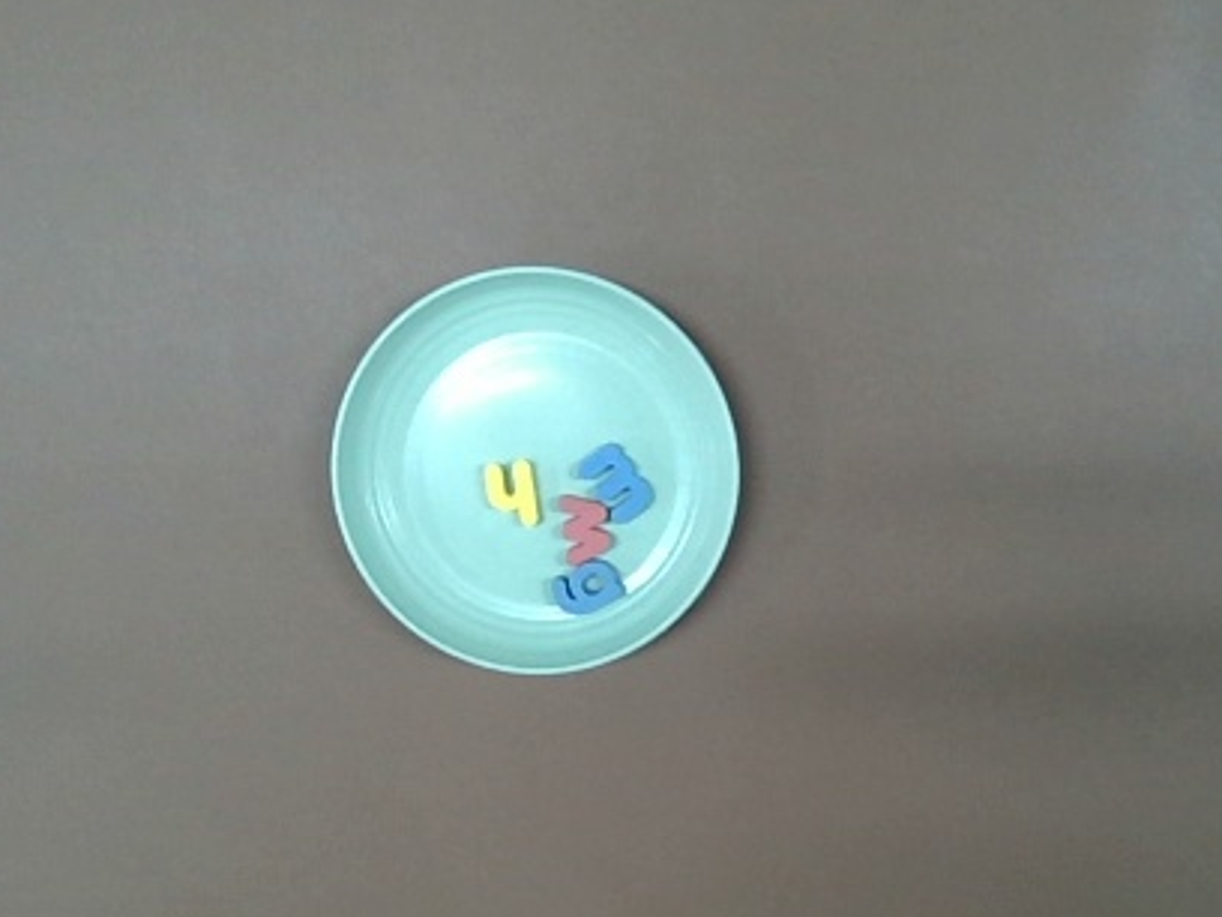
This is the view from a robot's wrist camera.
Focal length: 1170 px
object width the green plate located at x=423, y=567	20.0 cm
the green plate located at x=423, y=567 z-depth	59.2 cm
